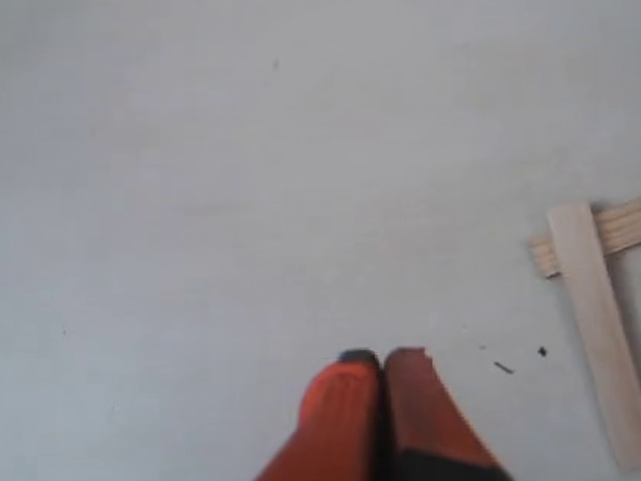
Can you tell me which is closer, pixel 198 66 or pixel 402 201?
pixel 402 201

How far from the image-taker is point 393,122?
34.7 cm

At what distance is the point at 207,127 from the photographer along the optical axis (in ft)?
1.177

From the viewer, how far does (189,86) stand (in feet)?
1.191

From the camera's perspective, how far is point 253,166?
353mm

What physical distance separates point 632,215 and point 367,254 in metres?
0.118

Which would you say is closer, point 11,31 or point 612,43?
point 612,43

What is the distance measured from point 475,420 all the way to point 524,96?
0.148 meters

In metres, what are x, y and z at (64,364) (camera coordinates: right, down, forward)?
(-0.113, 0.055, 0.348)

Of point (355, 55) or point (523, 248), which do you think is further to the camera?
point (355, 55)

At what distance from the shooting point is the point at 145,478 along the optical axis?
1.096 ft

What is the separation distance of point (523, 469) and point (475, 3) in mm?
213

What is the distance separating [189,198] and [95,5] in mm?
111

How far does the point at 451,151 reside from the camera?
342mm

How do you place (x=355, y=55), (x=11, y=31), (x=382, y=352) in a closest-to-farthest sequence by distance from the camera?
1. (x=382, y=352)
2. (x=355, y=55)
3. (x=11, y=31)

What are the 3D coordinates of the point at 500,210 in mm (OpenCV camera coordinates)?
(81, -13, 334)

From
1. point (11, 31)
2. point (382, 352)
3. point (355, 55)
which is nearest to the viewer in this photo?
point (382, 352)

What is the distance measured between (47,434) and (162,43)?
0.611 ft

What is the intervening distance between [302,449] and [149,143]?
0.293 m

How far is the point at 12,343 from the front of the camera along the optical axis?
35.2 centimetres

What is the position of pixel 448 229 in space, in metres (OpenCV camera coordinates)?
(0.058, -0.005, 0.336)

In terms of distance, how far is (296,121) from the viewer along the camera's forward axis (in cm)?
35.4

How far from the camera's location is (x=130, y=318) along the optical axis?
34.8 centimetres
